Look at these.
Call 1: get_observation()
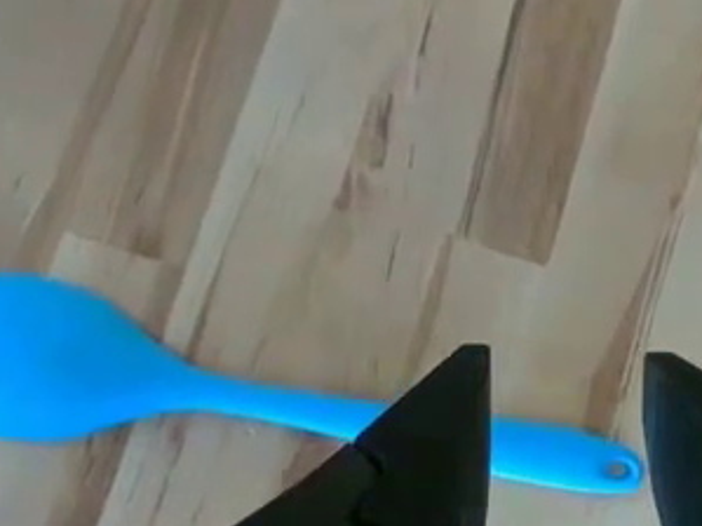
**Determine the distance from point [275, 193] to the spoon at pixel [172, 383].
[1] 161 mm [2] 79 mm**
2

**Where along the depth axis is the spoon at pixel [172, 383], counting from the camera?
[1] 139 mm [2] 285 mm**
2

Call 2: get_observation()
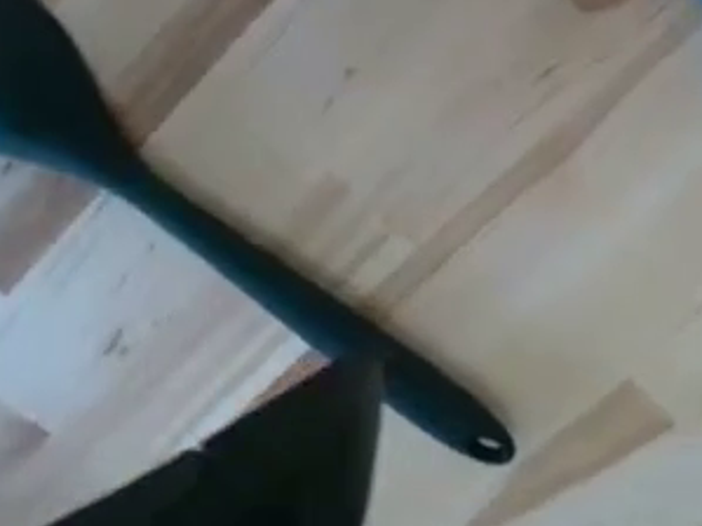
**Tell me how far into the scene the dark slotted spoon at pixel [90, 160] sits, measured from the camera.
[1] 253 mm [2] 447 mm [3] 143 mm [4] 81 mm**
1

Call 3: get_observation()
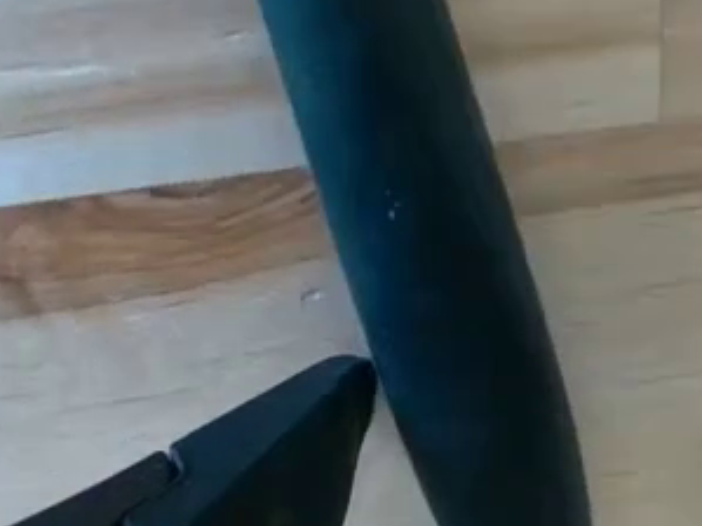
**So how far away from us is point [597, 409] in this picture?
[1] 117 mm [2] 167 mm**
1

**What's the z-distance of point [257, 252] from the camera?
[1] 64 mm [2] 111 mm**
2

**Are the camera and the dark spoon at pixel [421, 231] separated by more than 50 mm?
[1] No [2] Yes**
2

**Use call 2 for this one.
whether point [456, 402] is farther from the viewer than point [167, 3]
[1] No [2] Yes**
2

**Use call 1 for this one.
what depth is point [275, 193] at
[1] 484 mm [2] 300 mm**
2

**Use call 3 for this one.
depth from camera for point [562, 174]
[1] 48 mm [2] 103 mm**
2

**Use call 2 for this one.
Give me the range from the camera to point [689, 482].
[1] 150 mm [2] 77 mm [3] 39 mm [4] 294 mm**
4

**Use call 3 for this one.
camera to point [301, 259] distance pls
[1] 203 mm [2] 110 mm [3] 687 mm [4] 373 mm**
2

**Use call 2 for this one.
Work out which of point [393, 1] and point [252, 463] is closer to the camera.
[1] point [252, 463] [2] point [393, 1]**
1

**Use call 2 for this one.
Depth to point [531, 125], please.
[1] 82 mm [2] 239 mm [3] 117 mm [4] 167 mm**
2

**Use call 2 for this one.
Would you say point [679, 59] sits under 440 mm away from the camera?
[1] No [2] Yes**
2

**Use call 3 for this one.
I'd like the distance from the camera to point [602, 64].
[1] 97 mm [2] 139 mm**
1

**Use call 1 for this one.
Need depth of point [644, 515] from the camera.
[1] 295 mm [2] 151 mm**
1

